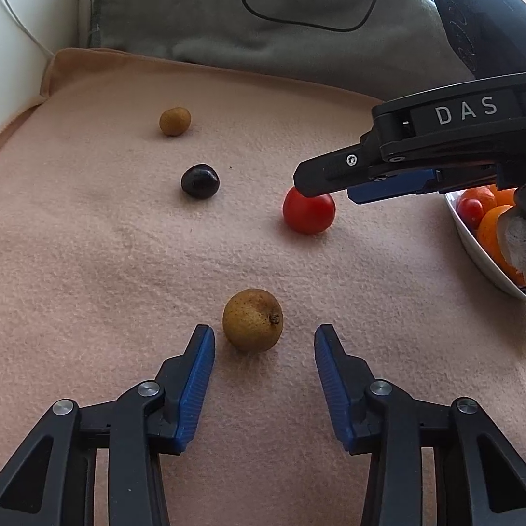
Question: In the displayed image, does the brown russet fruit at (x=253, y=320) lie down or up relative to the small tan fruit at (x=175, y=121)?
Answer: down

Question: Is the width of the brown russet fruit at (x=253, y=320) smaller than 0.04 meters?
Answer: yes

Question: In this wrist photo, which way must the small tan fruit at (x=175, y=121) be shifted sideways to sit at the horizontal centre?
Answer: right

